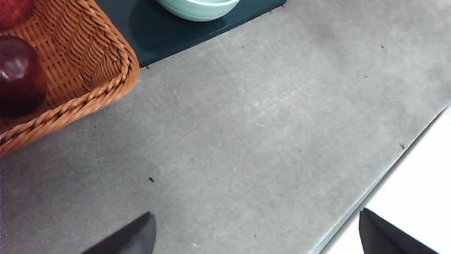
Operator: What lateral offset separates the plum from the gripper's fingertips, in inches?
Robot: Left by 7.1 inches
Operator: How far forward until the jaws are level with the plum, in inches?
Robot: About 6.5 inches
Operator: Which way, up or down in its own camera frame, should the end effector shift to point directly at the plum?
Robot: Up
